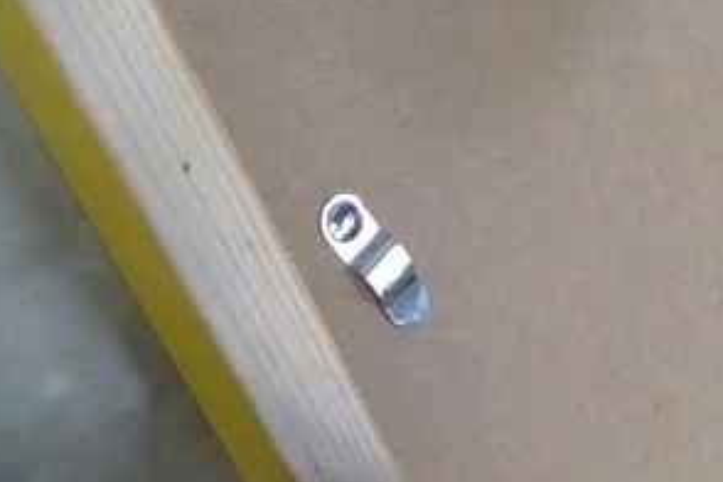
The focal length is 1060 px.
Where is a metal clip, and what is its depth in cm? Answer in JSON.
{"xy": [375, 256], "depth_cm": 15.8}
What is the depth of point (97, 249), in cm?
13.7
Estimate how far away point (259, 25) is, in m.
0.14
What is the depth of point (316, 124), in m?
0.15
